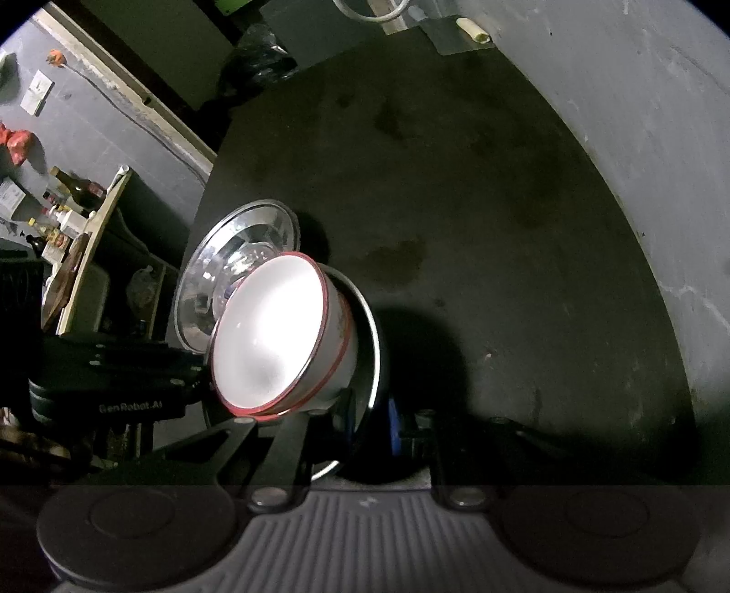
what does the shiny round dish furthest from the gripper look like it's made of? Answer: shiny metal, probably steel
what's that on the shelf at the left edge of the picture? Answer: it's a bunch of bottles and containers standing together.
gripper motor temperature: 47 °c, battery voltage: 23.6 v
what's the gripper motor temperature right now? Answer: 47 °c
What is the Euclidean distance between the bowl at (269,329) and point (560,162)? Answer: 25.7 cm
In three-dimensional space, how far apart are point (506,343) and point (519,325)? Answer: 1.4 cm
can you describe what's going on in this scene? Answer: a black gripper is up close to a white bowl with a red rim, with shiny metal dishware around it on a dark surface. there's a plain grey wall on the right, and a cluttered shelf against another wall on the left. the lighting is pretty dim and the gripper casts shadows on the surface.
